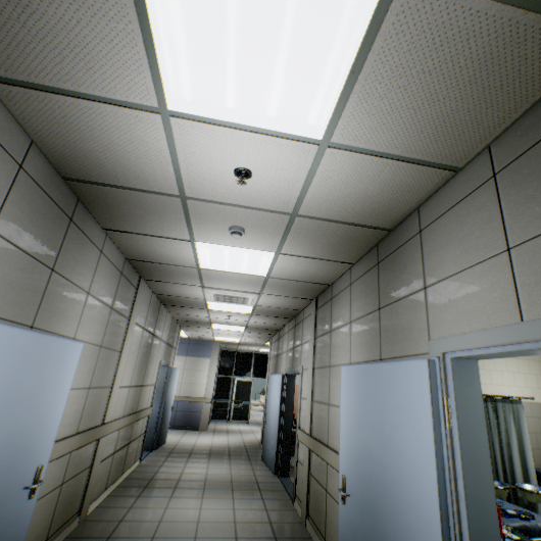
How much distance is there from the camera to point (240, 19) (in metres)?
1.39

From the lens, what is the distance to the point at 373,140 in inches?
78.0

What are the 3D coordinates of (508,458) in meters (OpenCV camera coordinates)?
(3.54, 2.78, 4.75)

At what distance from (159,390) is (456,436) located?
8.63 metres

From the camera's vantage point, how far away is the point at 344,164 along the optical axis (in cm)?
224

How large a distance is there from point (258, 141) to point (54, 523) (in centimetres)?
453

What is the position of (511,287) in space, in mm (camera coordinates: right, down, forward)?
(1289, 88, 1659)

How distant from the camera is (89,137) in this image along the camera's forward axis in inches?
89.7

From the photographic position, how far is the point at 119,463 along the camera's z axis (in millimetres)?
6101

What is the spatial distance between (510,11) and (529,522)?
157 inches

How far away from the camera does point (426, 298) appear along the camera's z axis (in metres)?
2.44

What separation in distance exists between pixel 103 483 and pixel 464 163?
6.39 metres

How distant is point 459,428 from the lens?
1964mm

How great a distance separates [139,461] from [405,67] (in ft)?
28.5

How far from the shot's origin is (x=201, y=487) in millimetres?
6218

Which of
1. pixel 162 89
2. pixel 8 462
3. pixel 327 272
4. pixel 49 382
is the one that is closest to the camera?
pixel 162 89

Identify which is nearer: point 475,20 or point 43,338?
point 475,20

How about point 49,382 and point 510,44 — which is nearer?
point 510,44

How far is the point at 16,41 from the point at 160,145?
842 mm

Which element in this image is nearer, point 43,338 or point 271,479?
point 43,338

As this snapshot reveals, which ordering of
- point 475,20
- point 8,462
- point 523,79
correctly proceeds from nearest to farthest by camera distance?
point 475,20 < point 523,79 < point 8,462

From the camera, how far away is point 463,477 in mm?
1884

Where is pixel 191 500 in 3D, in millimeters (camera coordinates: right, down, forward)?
(-1239, 3662, 5529)
